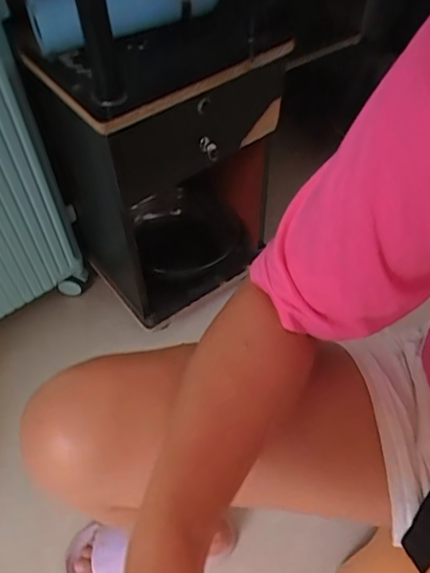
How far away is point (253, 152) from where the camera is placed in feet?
2.694

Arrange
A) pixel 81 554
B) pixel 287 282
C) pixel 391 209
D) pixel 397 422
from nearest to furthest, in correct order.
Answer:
pixel 391 209 → pixel 287 282 → pixel 397 422 → pixel 81 554

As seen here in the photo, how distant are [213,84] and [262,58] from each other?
0.081 metres

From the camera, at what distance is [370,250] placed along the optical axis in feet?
0.974

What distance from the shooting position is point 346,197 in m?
0.299

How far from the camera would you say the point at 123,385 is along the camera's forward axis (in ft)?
1.204

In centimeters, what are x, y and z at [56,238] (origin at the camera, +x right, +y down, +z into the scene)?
(-27.6, -8.4, 88.0)

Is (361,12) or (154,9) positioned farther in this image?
(361,12)

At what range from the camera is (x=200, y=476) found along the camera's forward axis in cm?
29.4

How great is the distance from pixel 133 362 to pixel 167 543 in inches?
6.48

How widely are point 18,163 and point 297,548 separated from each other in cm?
71.2

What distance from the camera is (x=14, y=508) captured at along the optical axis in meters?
0.778

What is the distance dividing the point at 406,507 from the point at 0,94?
2.120 ft

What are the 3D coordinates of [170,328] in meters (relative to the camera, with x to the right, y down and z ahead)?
(-0.082, 0.078, 0.930)

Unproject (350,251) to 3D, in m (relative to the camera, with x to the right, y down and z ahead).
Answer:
(0.081, -0.021, 0.303)

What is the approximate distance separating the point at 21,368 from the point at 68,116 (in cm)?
50.2

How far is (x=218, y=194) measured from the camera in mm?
819

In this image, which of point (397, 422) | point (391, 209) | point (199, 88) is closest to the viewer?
point (391, 209)

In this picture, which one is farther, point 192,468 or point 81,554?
point 81,554

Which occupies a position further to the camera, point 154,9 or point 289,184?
point 289,184

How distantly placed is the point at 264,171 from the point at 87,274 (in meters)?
0.397

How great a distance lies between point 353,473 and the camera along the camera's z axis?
0.432m

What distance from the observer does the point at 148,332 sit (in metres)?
0.913
